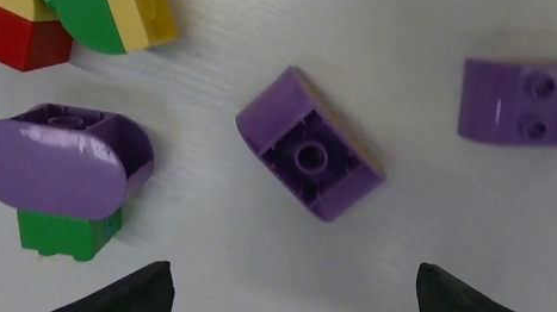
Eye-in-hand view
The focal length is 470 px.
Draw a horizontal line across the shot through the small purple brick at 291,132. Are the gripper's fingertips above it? No.
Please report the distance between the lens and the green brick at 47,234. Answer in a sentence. The range from the camera to the green brick at 47,234 is 197 millimetres.
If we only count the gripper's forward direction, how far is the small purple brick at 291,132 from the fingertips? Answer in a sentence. For the fingertips to be even with the small purple brick at 291,132, the arm must advance 61 millimetres.
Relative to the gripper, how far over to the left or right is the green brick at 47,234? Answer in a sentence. Seen from the wrist camera, the green brick at 47,234 is offset from the fingertips by 106 millimetres left.
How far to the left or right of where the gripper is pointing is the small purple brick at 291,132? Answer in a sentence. Measured left/right from the fingertips, the small purple brick at 291,132 sits 2 millimetres left.
